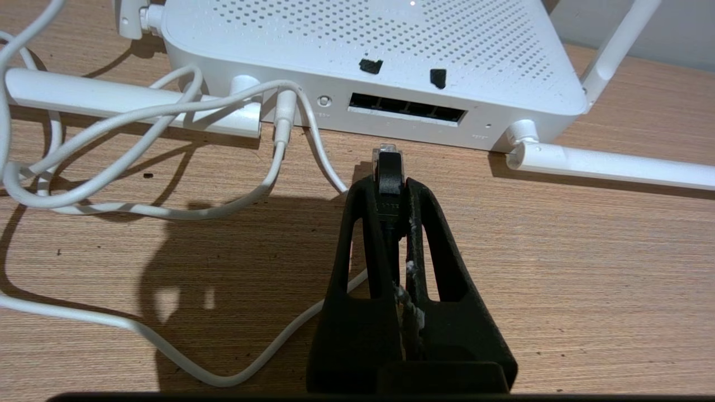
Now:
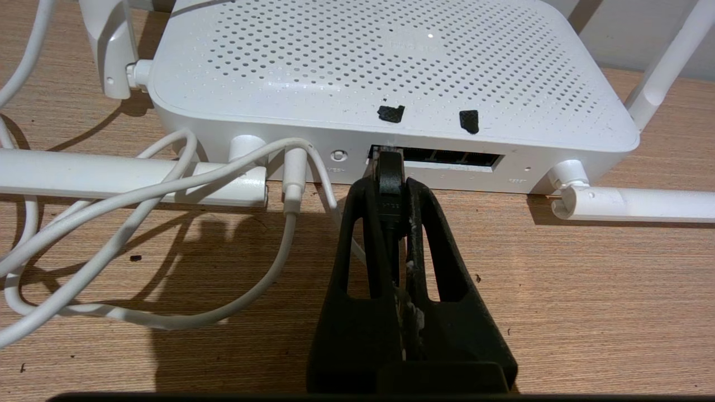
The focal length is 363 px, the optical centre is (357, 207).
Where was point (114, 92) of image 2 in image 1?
[128, 32]
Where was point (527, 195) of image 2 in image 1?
[488, 151]
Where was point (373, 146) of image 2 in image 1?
[354, 94]
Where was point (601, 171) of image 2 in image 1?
[554, 133]
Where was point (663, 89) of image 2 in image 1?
[613, 65]
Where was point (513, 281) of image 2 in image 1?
[468, 219]
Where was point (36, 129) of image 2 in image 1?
[54, 63]
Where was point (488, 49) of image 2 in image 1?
[463, 19]
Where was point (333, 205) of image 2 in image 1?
[319, 147]
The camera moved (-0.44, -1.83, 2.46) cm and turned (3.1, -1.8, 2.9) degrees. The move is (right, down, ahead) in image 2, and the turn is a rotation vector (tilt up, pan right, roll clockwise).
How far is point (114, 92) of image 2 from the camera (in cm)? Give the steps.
Match in image 1: (128, 32)
Lens distortion: small
Without the rotation = (128, 32) rotated by (-3.1, 1.8, -2.9) degrees = (141, 70)
Shift in x = 141 - 114 = 27 px
Pixels from centre = 141 - 357 = -216 px
Depth = (focal length × move right - pixels from centre × move ahead) / shift = (363 × (-0.44) - (-216) × 2.46) / 27 = (-159.72 - (-531.36)) / 27 = 371.64 / 27 = 13.8 cm
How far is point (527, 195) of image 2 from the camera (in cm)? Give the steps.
Match in image 1: (488, 151)
Lens distortion: small
Without the rotation = (488, 151) rotated by (-3.1, 1.8, -2.9) degrees = (497, 164)
Shift in y = 164 - 195 = -31 px
Pixels from centre = 164 - 207 = -43 px
Depth = (focal length × move down - pixels from centre × move ahead) / shift = (363 × (-1.83) - (-43) × 2.46) / (-31) = (-664.29 - (-105.78)) / (-31) = -558.51 / (-31) = 18.0 cm
